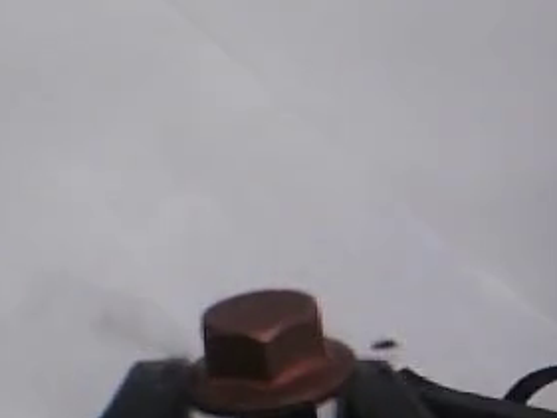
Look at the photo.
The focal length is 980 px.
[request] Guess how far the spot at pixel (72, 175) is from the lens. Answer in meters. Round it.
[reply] It's 0.49 meters away.
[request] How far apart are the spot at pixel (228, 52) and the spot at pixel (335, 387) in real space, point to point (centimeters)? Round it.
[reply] Looks like 56 centimeters.
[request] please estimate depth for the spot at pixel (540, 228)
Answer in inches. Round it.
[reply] Roughly 25 inches.
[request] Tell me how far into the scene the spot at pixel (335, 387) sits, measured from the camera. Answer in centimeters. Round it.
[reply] The spot at pixel (335, 387) sits about 11 centimeters away.
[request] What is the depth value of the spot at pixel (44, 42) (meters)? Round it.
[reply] Its depth is about 0.55 meters.
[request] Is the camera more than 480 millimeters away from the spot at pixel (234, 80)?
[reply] yes
